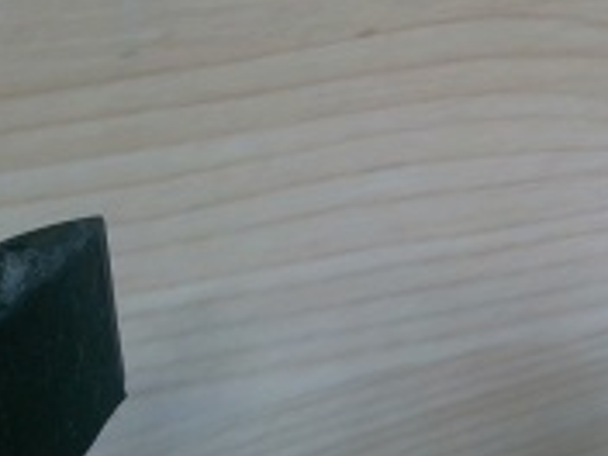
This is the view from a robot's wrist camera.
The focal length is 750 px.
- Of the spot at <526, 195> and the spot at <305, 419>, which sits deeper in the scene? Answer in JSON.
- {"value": "spot at <526, 195>"}
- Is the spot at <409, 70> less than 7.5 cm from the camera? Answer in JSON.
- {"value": false}
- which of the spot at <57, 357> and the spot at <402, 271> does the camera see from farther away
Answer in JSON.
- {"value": "spot at <402, 271>"}
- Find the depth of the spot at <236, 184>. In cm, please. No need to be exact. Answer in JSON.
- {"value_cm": 16}
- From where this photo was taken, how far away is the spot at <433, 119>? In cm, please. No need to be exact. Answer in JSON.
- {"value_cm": 16}
